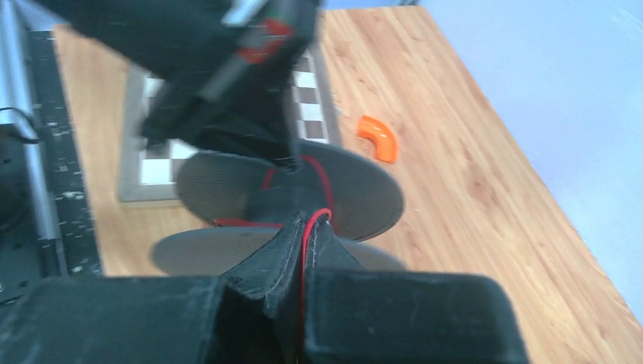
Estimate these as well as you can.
Report the depth value at pixel (25, 136).
Options: 14.8 inches | 25.8 inches | 44.8 inches | 78.0 inches

14.8 inches

Camera-wise, pixel (42, 90) or pixel (534, 168), which is closer?
Options: pixel (534, 168) | pixel (42, 90)

pixel (42, 90)

At what distance from the camera does pixel (629, 196) appear?
Options: 9.7 inches | 4.7 inches | 19.8 inches

19.8 inches

Pixel (28, 58) and pixel (257, 98): which of them is farther from the lens?
Options: pixel (257, 98) | pixel (28, 58)

pixel (28, 58)

How much is the distance from pixel (42, 90) to pixel (335, 68)?
Options: 26.9 inches | 16.8 inches

16.8 inches

What distance separates pixel (335, 68) from the camera?
Options: 22.5 inches | 38.6 inches

22.5 inches

